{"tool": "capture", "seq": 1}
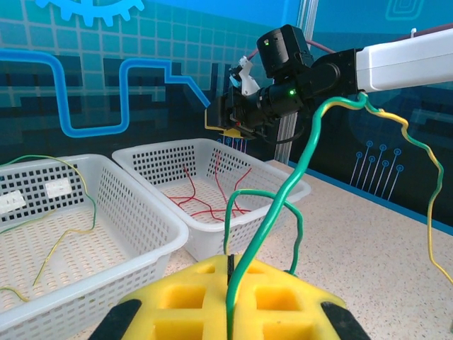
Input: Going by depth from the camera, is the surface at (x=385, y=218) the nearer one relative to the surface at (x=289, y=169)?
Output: yes
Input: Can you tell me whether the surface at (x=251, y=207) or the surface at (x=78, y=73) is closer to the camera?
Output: the surface at (x=78, y=73)
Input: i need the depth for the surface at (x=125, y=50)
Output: roughly 540 mm
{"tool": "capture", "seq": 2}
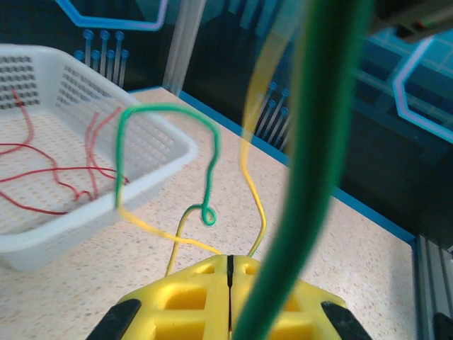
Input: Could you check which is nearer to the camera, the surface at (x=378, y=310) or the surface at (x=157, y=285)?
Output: the surface at (x=157, y=285)
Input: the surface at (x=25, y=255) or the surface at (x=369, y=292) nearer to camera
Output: the surface at (x=25, y=255)
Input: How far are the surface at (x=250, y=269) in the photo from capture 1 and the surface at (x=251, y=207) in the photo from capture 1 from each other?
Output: roughly 531 mm
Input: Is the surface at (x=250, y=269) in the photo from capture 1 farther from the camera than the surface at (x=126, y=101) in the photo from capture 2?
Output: no
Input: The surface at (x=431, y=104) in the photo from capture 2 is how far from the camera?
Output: roughly 524 mm
